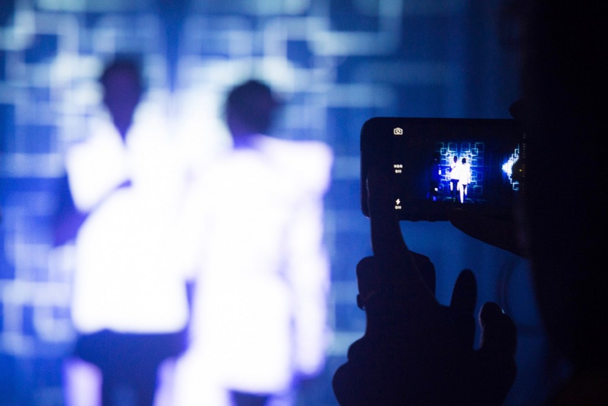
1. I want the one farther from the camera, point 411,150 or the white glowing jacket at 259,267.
the white glowing jacket at 259,267
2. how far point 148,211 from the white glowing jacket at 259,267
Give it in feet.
1.3 ft
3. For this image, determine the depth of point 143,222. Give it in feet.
7.0 ft
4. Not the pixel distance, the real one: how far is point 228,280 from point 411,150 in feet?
3.5 ft
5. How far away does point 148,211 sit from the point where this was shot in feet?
7.1 ft
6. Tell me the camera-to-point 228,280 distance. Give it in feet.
7.1 ft
